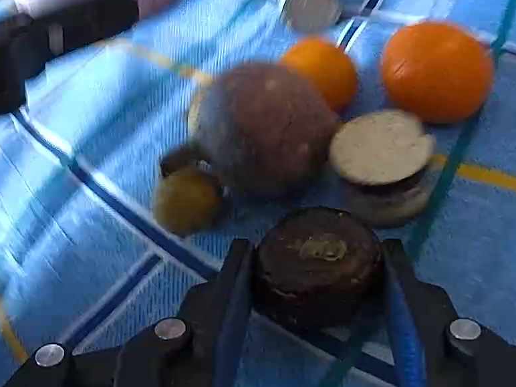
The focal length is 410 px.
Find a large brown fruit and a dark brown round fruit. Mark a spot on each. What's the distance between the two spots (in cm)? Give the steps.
Large brown fruit: at (268, 123), depth ≈ 12.6 cm
Dark brown round fruit: at (317, 273), depth ≈ 10.0 cm
Offset in the image plane ≈ 4.2 cm
Depth offset = 12.6 - 10.0 = 2.6 cm
Total distance = sqrt(offset in the image plane^2 + depth offset^2) = sqrt(4.2^2 + 2.6^2) = 4.9 cm
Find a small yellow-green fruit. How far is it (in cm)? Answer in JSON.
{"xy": [186, 197], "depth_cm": 12.9}
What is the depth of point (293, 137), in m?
0.129
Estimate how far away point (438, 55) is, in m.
0.150
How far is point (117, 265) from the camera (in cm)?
14.0
